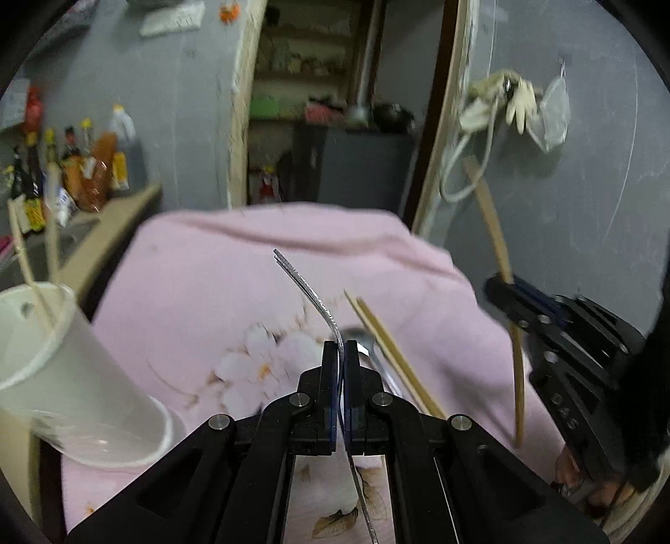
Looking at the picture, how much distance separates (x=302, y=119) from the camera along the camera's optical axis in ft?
5.20

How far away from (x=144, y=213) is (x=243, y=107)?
1.250 feet

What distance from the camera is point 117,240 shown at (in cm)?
33.4

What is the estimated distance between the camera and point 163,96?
0.42 meters

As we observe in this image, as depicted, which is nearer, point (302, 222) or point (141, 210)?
point (302, 222)

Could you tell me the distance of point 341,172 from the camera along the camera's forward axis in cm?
110.4

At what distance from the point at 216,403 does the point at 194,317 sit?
9.8 centimetres

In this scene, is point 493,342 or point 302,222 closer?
point 493,342

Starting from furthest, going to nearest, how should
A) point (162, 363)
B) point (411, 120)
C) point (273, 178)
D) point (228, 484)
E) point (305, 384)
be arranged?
1. point (273, 178)
2. point (411, 120)
3. point (162, 363)
4. point (305, 384)
5. point (228, 484)

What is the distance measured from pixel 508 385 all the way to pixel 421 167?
0.93m

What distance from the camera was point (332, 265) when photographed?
33.2 cm

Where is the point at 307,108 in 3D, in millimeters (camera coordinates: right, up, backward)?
(-209, 1238, -1514)

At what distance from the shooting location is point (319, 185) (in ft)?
3.64

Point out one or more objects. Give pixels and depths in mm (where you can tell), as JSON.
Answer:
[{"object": "pink cloth", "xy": [218, 272], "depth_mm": 283}, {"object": "white utensil holder", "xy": [55, 359]}, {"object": "metal fork", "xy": [308, 290]}, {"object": "spoon", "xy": [359, 341]}]

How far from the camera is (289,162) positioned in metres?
1.49

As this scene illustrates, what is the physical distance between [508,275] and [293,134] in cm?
153.1

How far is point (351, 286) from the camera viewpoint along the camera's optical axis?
307mm

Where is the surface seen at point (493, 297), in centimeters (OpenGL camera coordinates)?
(10.0, -0.9, -14.1)
